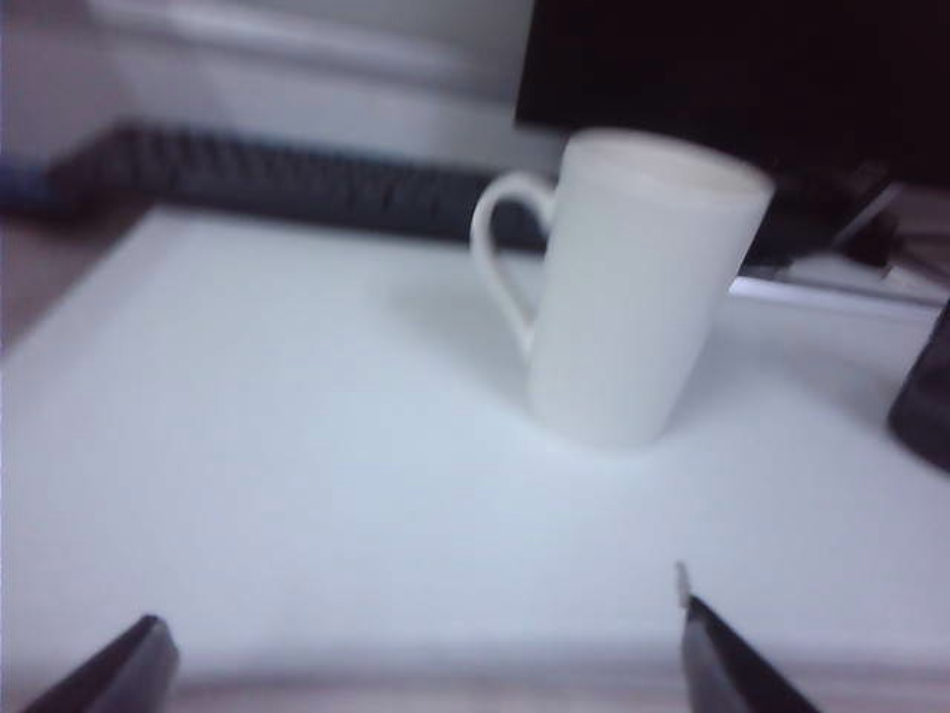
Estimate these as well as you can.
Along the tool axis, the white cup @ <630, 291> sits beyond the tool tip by 0.181 metres.
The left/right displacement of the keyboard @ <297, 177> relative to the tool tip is 0.131 metres left.
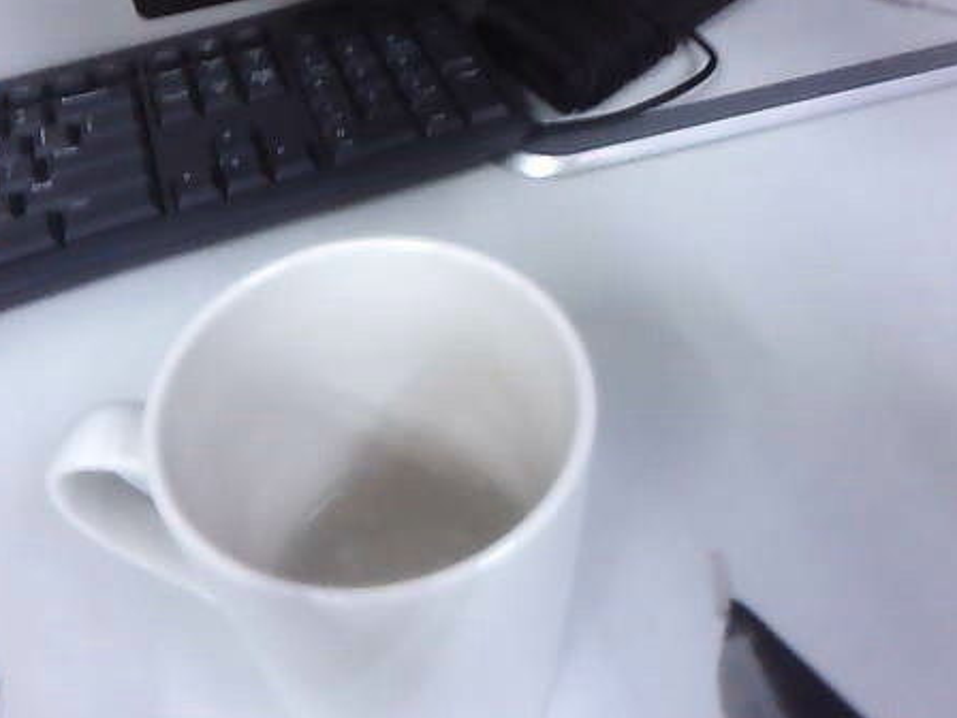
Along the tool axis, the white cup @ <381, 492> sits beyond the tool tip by 0.143 metres.
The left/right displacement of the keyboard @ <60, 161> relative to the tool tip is 0.148 metres left.
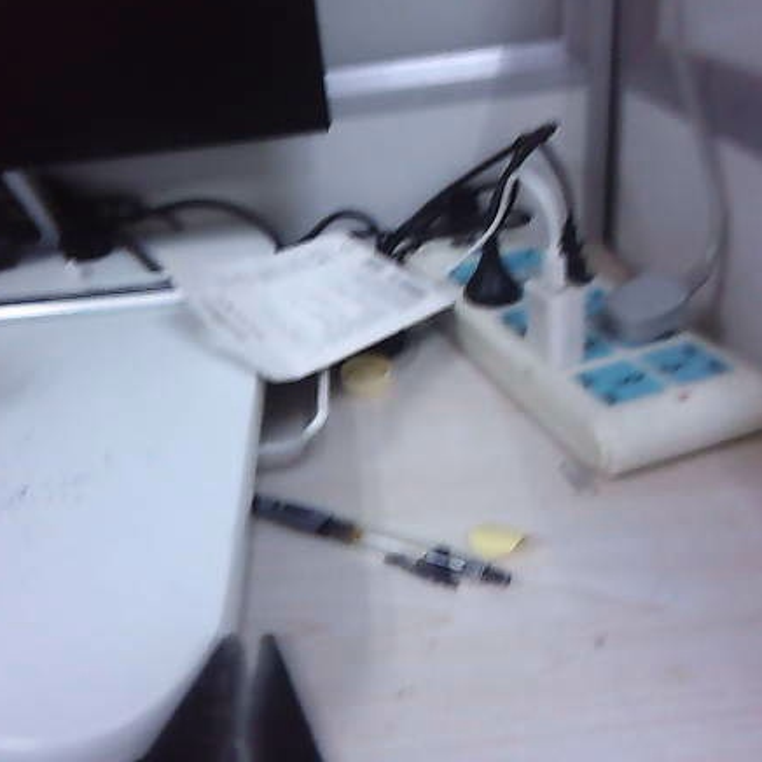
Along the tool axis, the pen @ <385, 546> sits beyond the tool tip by 0.206 metres.
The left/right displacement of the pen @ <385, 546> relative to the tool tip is 0.033 metres right.
